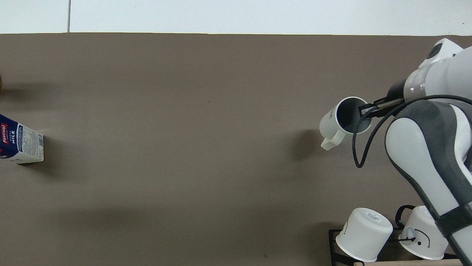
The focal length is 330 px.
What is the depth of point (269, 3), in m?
0.915
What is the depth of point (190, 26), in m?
0.909
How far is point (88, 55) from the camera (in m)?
0.889
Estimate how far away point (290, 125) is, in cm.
87.4
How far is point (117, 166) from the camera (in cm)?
85.9
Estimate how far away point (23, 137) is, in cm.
77.4
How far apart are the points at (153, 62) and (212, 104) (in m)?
0.197
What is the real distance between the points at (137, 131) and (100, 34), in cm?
28.6
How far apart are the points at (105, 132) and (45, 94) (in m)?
0.193
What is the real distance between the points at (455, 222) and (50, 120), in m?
0.878
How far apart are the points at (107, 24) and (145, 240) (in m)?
0.596
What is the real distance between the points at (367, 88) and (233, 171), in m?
0.426
